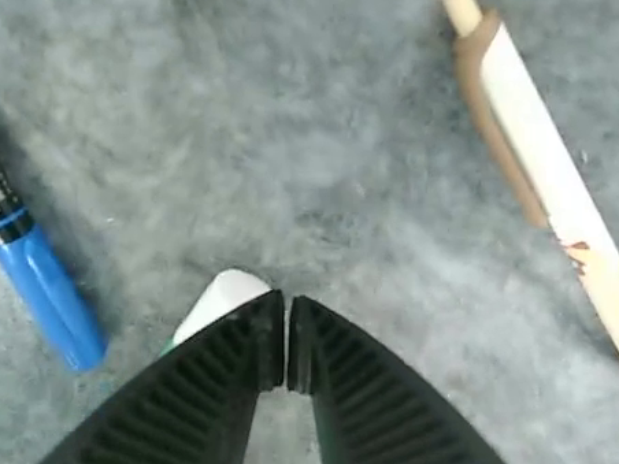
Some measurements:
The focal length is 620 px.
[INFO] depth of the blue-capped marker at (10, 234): 14.3 cm
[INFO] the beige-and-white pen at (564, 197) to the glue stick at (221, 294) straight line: 8.3 cm
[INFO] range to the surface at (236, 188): 14.5 cm
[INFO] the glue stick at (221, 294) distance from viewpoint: 15.0 cm
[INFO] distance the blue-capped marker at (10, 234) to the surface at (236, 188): 5.2 cm
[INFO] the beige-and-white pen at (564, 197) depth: 13.6 cm
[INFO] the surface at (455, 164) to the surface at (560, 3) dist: 4.0 cm
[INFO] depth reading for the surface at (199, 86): 13.3 cm
